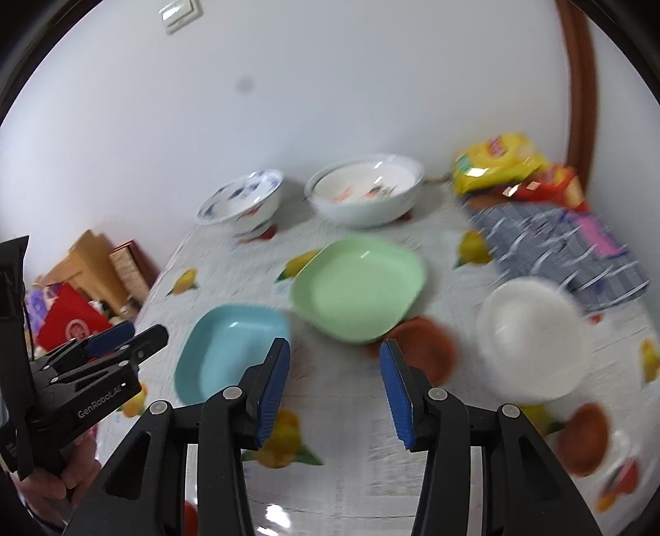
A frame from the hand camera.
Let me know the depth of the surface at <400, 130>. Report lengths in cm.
42 cm

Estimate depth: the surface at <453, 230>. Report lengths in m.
0.36 m

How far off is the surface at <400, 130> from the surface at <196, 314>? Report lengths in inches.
19 in

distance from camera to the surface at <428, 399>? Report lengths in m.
0.07 m

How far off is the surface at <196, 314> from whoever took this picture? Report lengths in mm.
352 mm

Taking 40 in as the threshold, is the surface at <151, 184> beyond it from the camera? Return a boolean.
false

